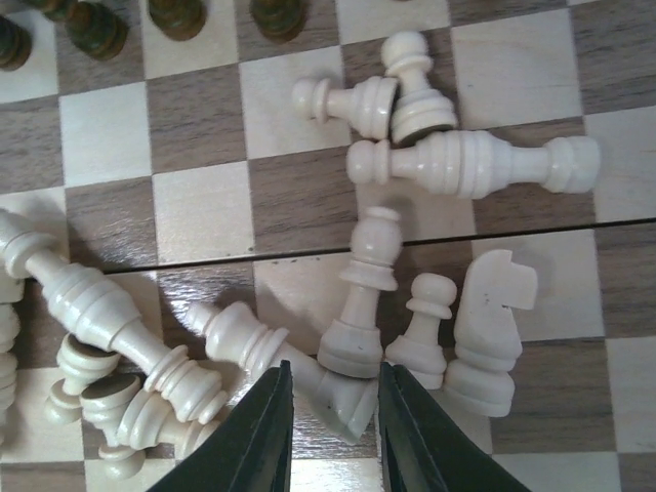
Report the depth value at the point at (25,312).
Around 5.0in.
which of the point at (309,405) and the point at (16,340) does the camera see from farther away
The point at (16,340) lies farther out.
Find the distance between the point at (394,124) and the point at (16,340).
Close to 5.3in.
I'm wondering how far the point at (309,405) is from the point at (156,366).
roughly 1.6in
Can you tell how far the point at (394,124) is from the camera?
Approximately 3.9in.
What's the depth to the point at (484,388)?
It's about 3.7in away.
